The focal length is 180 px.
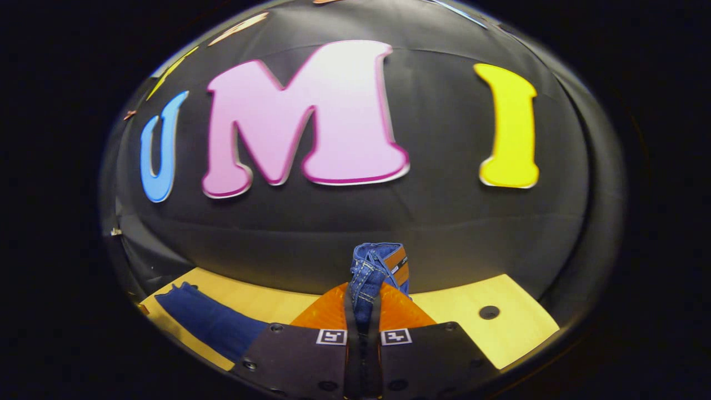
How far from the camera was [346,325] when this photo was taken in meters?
0.068

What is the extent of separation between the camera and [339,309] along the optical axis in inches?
3.45

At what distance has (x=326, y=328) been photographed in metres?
0.064

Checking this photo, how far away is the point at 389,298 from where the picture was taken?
0.332 feet
